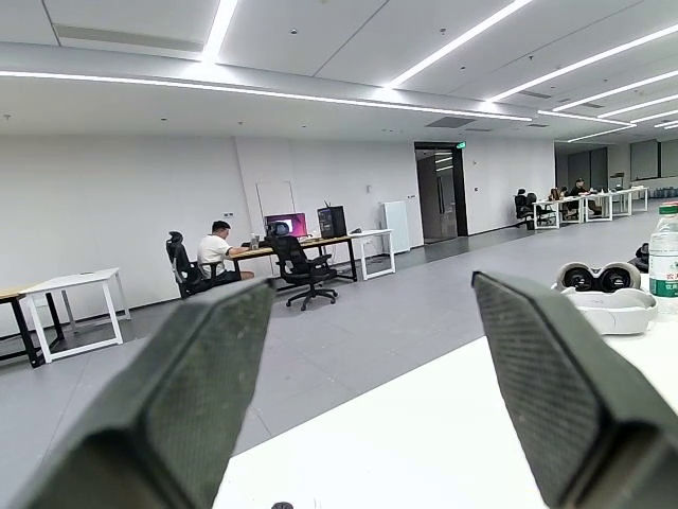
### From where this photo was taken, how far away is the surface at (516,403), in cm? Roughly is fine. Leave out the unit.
8

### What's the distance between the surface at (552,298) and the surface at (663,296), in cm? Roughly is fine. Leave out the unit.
85

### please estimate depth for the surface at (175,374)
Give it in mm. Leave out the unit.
57

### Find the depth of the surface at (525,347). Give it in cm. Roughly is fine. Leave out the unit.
7

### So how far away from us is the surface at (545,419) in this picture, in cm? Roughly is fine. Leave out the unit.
6

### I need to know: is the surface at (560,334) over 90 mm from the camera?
no

